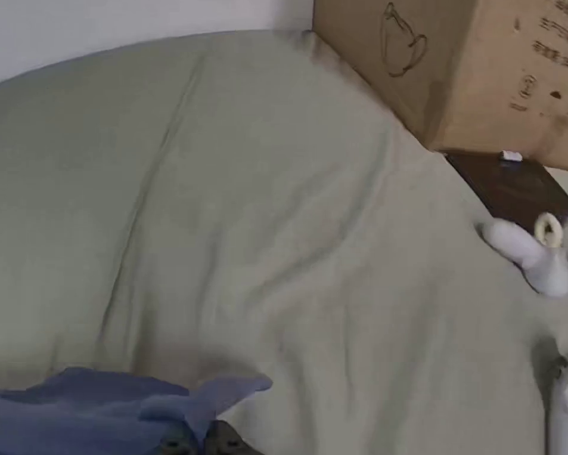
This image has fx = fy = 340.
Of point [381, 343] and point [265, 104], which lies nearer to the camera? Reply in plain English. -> I'd say point [381, 343].
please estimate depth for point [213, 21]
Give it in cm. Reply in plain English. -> Its depth is about 80.4 cm.
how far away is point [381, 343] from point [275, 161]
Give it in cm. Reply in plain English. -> I get 24.8 cm.
